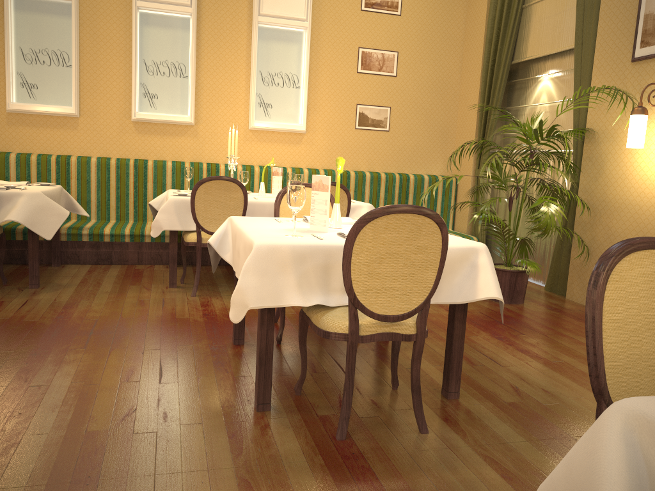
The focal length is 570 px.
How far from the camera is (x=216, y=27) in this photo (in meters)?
6.22

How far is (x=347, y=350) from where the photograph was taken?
7.43ft

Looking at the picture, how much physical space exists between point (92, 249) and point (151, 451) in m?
3.79

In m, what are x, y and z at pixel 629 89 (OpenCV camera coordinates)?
(2.38, -1.24, 4.48)

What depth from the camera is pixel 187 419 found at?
7.77 ft

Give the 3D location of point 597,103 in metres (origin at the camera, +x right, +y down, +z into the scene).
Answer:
(2.29, -1.21, 4.80)

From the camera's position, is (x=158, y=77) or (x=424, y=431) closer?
(x=424, y=431)

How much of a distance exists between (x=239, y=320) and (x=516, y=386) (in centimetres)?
155

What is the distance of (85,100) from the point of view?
19.6 ft

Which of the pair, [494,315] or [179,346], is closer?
[179,346]

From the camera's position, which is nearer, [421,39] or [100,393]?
[100,393]

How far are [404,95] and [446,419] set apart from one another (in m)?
5.12

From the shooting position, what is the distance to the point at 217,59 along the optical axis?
20.6 feet

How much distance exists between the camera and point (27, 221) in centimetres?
415

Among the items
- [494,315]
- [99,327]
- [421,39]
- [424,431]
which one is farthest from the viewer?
[421,39]

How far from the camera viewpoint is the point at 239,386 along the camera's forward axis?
274cm

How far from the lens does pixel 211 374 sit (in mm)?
2873

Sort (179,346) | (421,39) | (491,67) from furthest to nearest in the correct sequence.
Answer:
(421,39) → (491,67) → (179,346)

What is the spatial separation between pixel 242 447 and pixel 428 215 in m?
1.13

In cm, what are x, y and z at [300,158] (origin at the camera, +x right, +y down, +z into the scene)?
(-31, -103, 668)

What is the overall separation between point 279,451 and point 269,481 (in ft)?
0.67

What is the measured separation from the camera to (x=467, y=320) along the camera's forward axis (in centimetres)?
419

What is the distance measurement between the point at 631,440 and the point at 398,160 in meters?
6.36
